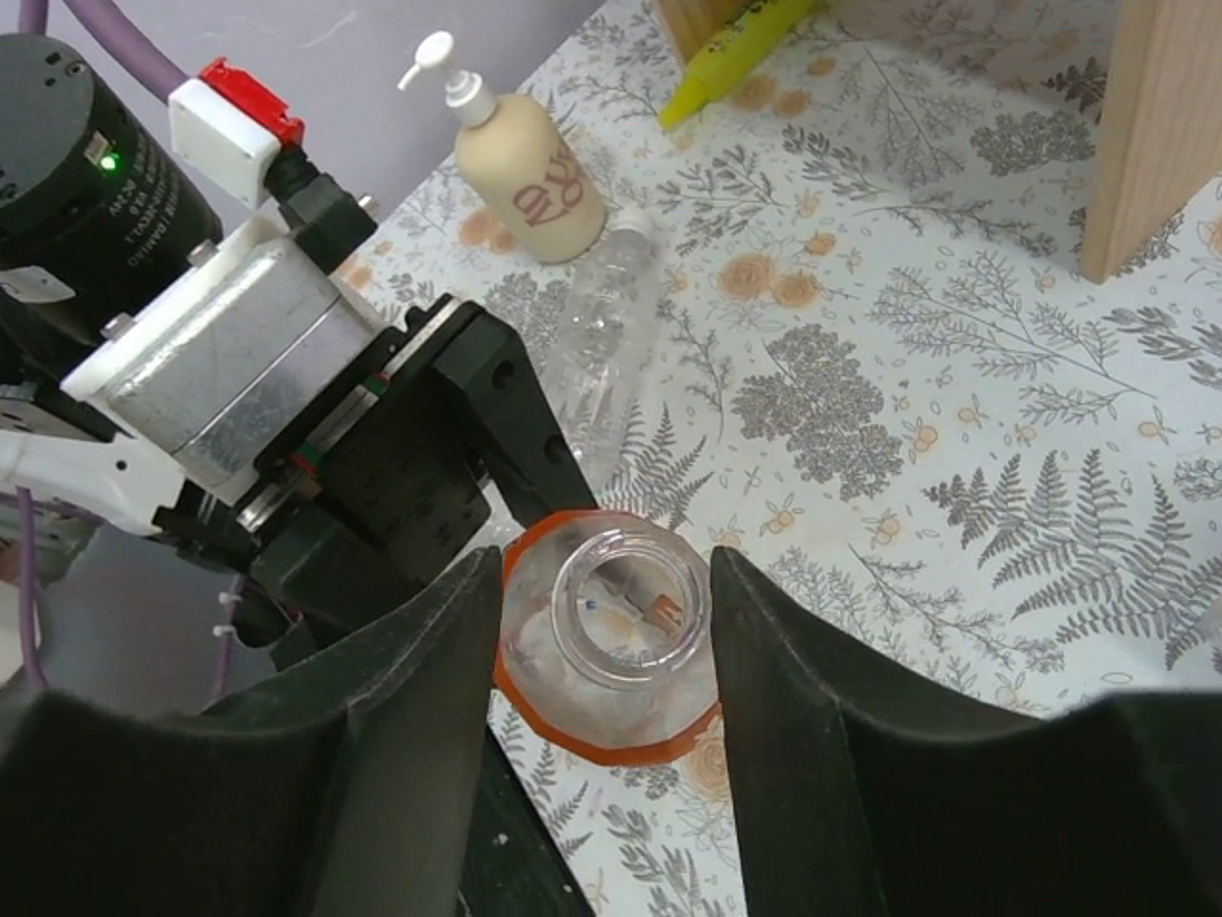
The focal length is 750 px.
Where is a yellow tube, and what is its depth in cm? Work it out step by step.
Location: (753, 46)
Endpoints: (714, 38), (748, 72)
Apparent size = sqrt((748 - 714)^2 + (72 - 38)^2) = 48 px
Physical size ≈ 3.8 cm
Depth = focal length * physical size / apparent size = 750 * 3.8 / 48 = 59.4 cm
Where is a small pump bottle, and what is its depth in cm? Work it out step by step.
Location: (516, 157)
Endpoints: (421, 46), (590, 245)
Apparent size = sqrt((590 - 421)^2 + (245 - 46)^2) = 261 px
Physical size ≈ 18.9 cm
Depth = focal length * physical size / apparent size = 750 * 18.9 / 261 = 54.3 cm
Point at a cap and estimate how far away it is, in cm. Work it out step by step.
Location: (472, 104)
Endpoints: (415, 56), (497, 101)
Apparent size = sqrt((497 - 415)^2 + (101 - 56)^2) = 94 px
Physical size ≈ 6.0 cm
Depth = focal length * physical size / apparent size = 750 * 6.0 / 94 = 47.9 cm
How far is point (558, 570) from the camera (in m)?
0.170
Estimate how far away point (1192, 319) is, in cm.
40.1
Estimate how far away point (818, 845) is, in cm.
7.3
